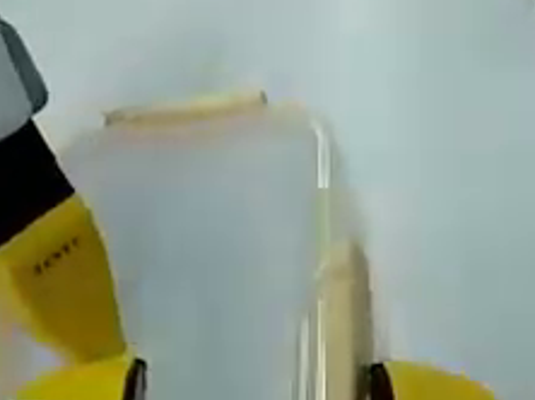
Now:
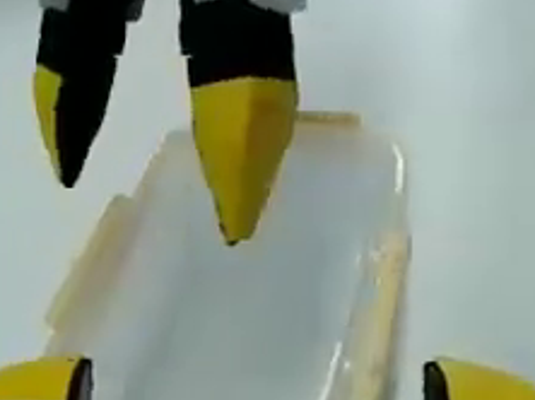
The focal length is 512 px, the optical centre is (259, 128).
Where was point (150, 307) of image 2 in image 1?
hidden
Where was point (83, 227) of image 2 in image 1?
hidden
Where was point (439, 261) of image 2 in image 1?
[397, 238]
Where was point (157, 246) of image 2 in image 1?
hidden
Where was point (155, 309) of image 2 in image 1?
hidden
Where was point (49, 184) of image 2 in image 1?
out of view
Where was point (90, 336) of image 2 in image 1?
out of view
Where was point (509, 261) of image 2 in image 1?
[481, 221]
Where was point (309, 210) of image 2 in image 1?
[234, 206]
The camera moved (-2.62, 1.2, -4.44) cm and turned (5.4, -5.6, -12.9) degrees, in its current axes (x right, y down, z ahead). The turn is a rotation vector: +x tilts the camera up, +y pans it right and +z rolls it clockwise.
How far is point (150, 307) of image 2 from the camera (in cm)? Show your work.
In image 1: hidden, so can't triangulate
Depth ≈ 24.2 cm
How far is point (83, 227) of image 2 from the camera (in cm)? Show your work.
In image 1: hidden, so can't triangulate
Depth ≈ 28.9 cm
